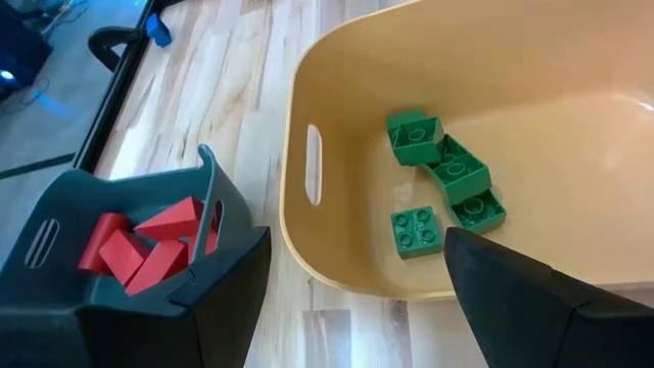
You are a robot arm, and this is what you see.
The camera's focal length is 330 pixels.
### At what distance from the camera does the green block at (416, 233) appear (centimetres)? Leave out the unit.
25.0

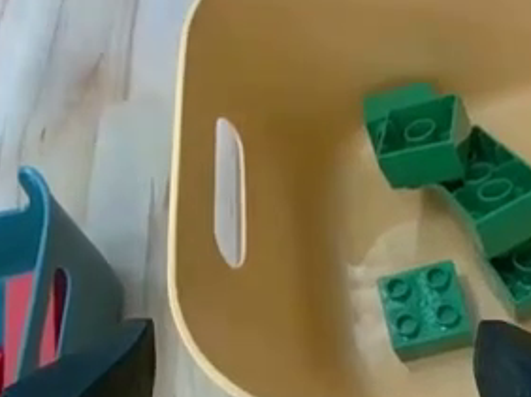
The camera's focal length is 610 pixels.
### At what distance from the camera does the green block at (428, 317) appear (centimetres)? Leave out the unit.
24.7

